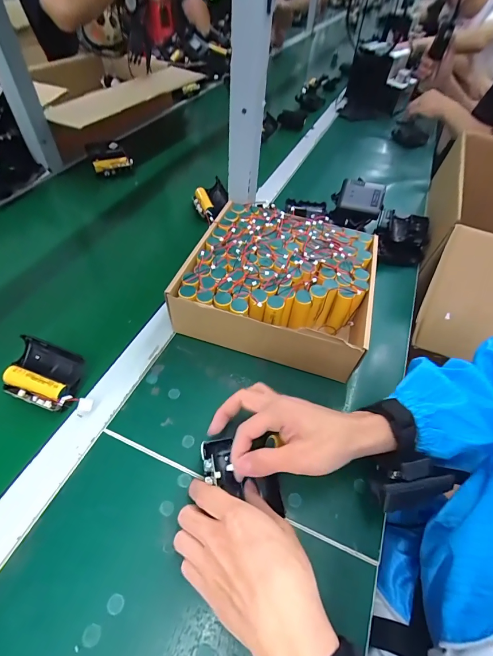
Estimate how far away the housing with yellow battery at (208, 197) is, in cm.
60.8
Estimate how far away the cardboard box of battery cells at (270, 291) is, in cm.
46.0
